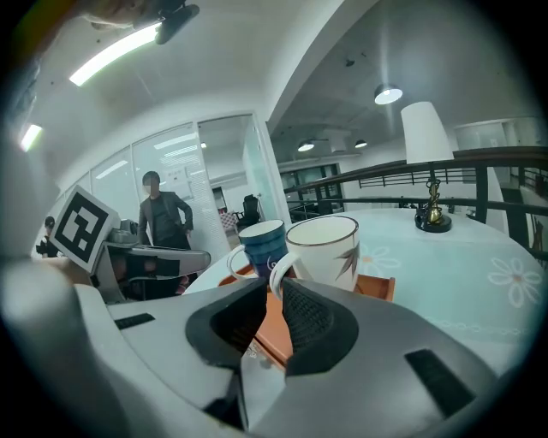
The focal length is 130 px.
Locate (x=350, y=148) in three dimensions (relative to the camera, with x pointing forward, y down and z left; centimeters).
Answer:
(471.0, -294.0, -327.1)

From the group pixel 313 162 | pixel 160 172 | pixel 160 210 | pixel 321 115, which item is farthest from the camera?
pixel 313 162

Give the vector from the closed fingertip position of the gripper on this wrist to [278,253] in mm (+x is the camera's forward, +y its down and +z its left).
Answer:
(75, 0, -13)

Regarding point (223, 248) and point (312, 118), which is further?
point (312, 118)

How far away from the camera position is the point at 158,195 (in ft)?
3.715

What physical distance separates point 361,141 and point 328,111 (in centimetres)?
191.2

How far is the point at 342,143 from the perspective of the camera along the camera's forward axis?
367.7cm

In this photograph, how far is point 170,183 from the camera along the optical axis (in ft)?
4.827

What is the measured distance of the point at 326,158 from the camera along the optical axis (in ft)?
16.855

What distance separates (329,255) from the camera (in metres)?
0.105

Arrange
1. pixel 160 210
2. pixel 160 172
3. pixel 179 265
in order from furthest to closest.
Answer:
pixel 160 172 > pixel 160 210 > pixel 179 265

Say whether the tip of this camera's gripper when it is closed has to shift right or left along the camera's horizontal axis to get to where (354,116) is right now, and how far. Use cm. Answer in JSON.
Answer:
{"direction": "right", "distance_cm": 287.4}

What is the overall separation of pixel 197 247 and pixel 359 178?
2.075 m

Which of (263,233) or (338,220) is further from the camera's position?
(263,233)

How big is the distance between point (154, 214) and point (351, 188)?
6.757 metres

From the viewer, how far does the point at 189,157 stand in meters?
1.518

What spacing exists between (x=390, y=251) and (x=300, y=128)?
5.087 meters

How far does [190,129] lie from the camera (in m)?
1.460

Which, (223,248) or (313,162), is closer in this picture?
(223,248)

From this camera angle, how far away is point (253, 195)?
4.034 m

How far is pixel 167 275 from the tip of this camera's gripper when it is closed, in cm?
11.7

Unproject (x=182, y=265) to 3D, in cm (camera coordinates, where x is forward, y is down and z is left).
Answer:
(13.2, 5.9, 11.0)

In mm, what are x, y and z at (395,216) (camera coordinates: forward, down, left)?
(417, 0, -495)

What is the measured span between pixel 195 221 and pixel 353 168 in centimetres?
658.5

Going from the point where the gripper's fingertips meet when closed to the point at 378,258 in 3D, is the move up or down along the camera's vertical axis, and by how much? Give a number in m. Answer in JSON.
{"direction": "down", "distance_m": 0.048}

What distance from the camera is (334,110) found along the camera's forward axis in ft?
10.440

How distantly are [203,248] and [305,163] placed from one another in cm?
472.9
